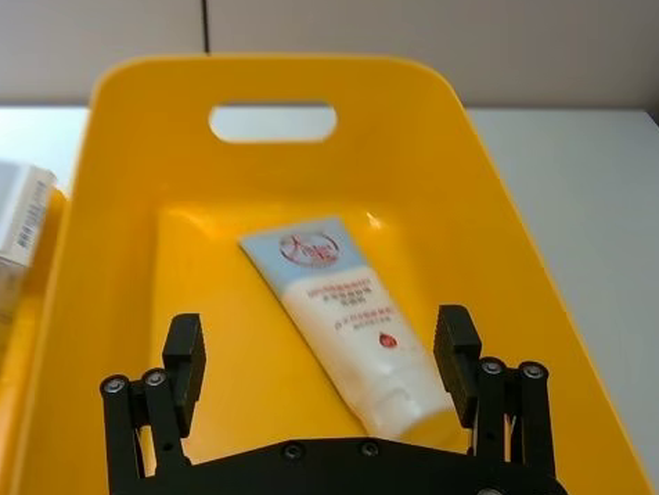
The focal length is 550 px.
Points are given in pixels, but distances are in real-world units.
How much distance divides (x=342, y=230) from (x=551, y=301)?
0.176m

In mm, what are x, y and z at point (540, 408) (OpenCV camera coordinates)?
(54, 42, 141)

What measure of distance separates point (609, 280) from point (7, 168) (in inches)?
14.65

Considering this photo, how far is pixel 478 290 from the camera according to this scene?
0.948 ft

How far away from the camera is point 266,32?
40.7cm

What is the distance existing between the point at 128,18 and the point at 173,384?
12.27 inches

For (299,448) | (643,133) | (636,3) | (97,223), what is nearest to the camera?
(299,448)

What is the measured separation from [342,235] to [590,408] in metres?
0.205

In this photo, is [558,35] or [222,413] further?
[558,35]

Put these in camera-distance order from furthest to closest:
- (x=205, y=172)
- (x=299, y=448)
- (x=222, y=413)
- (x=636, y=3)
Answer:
(x=636, y=3)
(x=205, y=172)
(x=222, y=413)
(x=299, y=448)

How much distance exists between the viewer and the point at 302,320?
1.048 feet

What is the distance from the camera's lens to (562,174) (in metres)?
0.448

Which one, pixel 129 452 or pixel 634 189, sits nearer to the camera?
pixel 129 452

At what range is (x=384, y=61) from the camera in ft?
1.070

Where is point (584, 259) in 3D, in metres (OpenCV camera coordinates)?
(0.179, 0.009, 0.390)

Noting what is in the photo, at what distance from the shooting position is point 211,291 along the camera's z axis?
0.344m

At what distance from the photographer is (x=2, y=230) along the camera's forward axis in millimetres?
227

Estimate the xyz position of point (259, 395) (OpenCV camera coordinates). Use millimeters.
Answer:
(-40, 84, 305)

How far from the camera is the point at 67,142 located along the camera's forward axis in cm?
40.0

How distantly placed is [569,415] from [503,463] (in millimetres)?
114

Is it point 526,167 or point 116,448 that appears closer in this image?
point 116,448

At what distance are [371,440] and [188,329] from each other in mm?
67

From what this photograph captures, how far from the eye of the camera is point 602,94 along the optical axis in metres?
0.512
